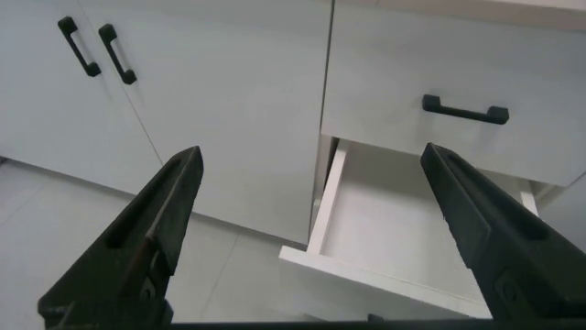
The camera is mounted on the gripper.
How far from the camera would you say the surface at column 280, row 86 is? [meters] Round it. 0.44 meters
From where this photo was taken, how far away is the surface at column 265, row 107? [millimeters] 481 millimeters
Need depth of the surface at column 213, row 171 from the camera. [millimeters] 663 millimeters
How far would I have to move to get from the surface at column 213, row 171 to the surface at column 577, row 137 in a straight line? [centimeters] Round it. 60 centimeters
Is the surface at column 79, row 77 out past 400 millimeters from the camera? Yes
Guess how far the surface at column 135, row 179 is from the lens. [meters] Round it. 0.80 meters
